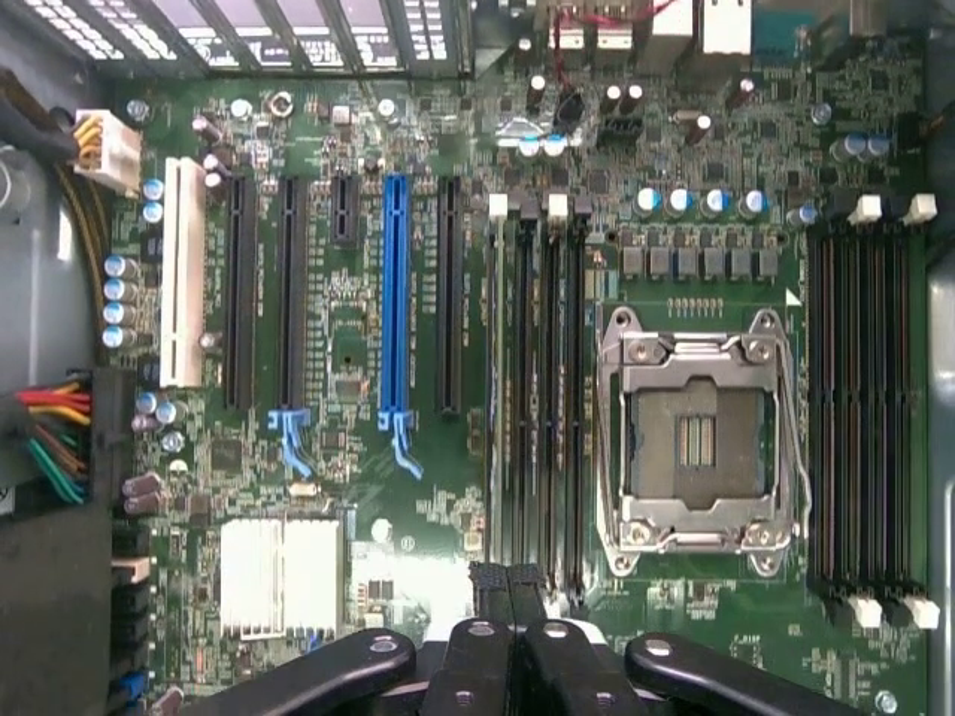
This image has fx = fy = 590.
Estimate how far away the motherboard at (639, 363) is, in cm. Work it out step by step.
True size ≈ 32.4 cm
Opposite edges: (117, 363), (924, 363)
Size in pixels = 924 − 117 = 807 px
Depth = focal length × true size / size in pixels = 590 × 32.4 / 807 = 23.7 cm
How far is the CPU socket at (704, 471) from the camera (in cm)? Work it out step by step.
True size ≈ 8.4 cm
Opposite edges: (704, 334), (704, 552)
Size in pixels = 552 − 334 = 218 px
Depth = focal length × true size / size in pixels = 590 × 8.4 / 218 = 22.7 cm
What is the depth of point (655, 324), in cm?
23.3
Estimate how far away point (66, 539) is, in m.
0.19
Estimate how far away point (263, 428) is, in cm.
23.4
